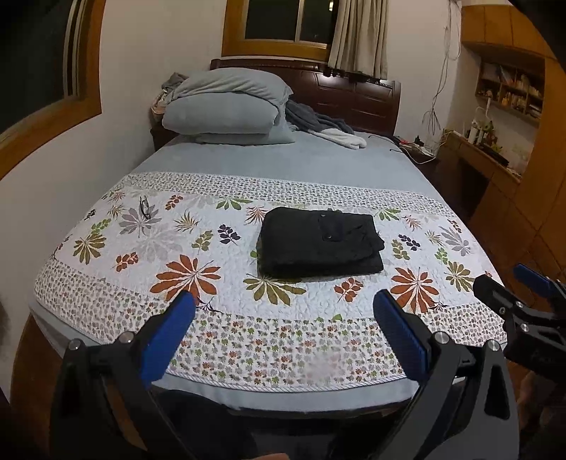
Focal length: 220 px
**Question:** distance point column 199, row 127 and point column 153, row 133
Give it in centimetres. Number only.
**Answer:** 96.8

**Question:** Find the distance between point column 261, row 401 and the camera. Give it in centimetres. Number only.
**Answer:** 31.8

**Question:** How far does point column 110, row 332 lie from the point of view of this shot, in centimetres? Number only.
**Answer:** 33.3

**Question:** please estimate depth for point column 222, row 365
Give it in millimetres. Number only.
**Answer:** 349

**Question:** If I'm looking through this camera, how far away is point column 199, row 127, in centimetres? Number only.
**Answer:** 109.8

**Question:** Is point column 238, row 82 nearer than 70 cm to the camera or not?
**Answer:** nope

